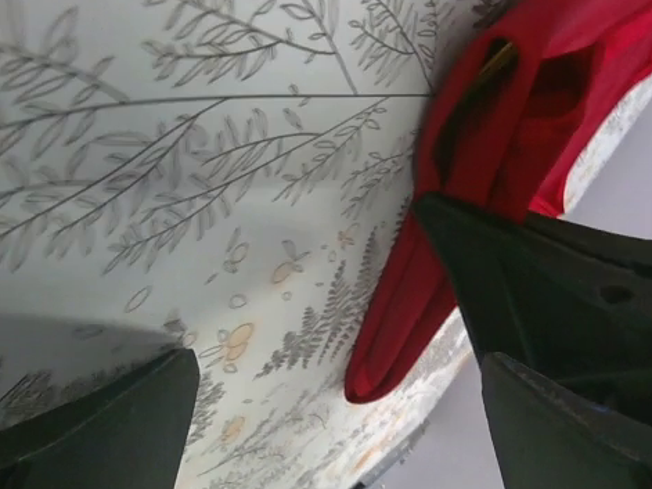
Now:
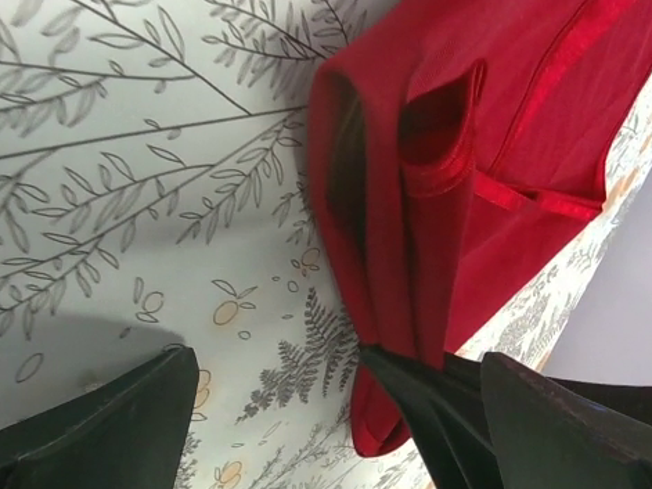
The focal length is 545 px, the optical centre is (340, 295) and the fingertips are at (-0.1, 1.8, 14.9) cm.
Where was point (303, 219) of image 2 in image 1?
[358, 196]
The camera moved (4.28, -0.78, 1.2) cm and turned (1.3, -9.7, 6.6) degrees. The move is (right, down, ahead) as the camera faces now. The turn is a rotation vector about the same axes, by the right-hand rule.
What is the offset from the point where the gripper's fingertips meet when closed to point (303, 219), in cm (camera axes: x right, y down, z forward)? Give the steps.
Same point in image 1: (358, 196)
Lens distortion: small
Without the rotation = (358, 196) rotated by (-1.3, 9.7, -6.6) degrees = (440, 200)
Shift in x = 440 - 303 = 137 px
Pixels from centre = 440 - 340 = 100 px
Depth = (focal length * move right - pixels from centre * move ahead) / shift = (545 * 4.28 - 100 * 1.2) / 137 = (2332.6 - 120) / 137 = 2212.6 / 137 = 16.2 cm
Right of the camera = (x - centre x) * depth / focal length = (303 - 340) * 16.2 / 545 = -1.1 cm
Down from the camera = (y - centre y) * depth / focal length = (219 - 295) * 16.2 / 545 = -2.3 cm
From the fingertips = (right, down, depth) - fingertips = (-1.1, -2.3, 16.2) - (-0.1, 1.8, 14.9) = (-1.0, -4.1, 1.3) cm
Between the fingers? no
